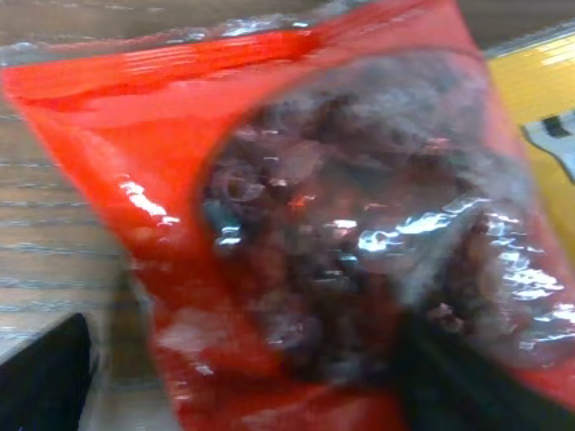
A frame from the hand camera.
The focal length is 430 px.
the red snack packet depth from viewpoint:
8.2 cm.
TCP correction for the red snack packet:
Right: 0.9 cm; up: 4.4 cm.
